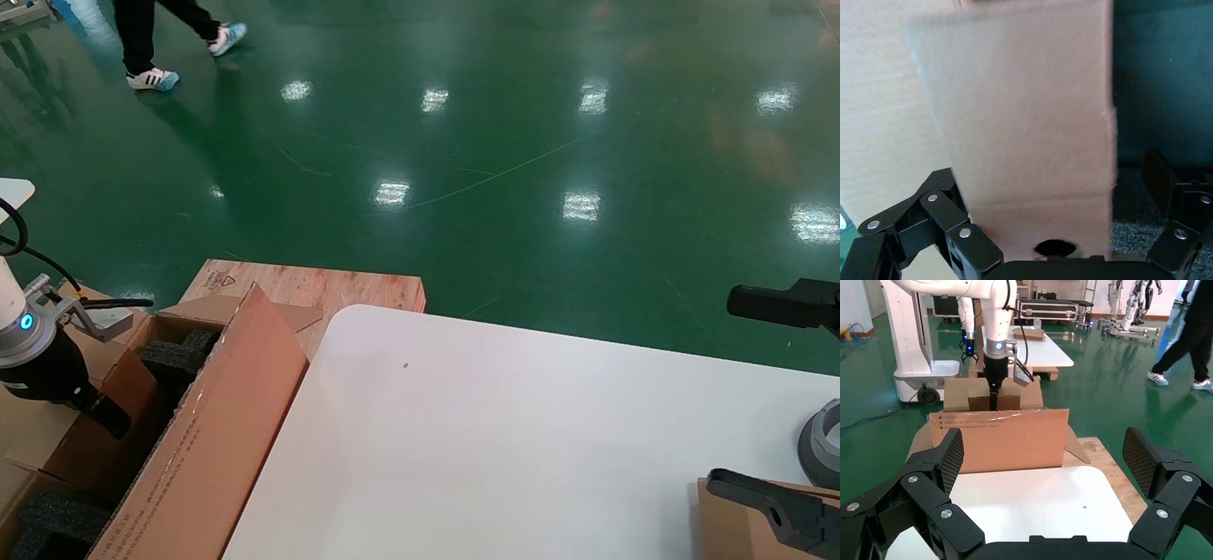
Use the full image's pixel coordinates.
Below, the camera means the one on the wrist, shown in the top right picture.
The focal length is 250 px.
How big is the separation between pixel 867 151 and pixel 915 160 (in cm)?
3.4

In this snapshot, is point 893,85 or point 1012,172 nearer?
point 1012,172

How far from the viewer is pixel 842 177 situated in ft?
0.693

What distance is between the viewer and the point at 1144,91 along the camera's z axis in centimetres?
25.5

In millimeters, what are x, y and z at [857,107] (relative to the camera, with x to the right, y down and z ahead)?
(-118, -23, 187)

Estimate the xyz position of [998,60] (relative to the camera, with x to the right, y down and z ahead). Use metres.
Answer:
(-0.009, -0.025, 0.080)

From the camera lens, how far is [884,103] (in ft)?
0.616

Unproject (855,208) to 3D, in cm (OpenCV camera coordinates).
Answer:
(-14.5, 5.8, 22.6)

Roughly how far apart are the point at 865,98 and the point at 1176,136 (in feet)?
0.948

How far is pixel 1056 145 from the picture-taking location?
91 mm

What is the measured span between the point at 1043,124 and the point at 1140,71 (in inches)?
8.06

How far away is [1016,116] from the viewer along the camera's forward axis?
88mm

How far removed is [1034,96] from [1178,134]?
24.3 centimetres

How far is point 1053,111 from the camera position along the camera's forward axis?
8.6 cm

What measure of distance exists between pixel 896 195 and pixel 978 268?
0.174 m

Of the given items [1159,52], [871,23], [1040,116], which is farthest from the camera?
[1159,52]

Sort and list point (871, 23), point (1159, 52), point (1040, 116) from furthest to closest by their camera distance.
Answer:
point (1159, 52) > point (871, 23) > point (1040, 116)

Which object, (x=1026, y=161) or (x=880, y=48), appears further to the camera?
(x=880, y=48)

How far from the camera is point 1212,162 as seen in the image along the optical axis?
0.266 metres

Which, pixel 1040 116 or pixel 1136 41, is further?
pixel 1136 41

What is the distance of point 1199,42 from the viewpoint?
0.731ft

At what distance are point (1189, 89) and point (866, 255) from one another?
28.1 cm

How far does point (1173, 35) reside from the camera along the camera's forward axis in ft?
0.741
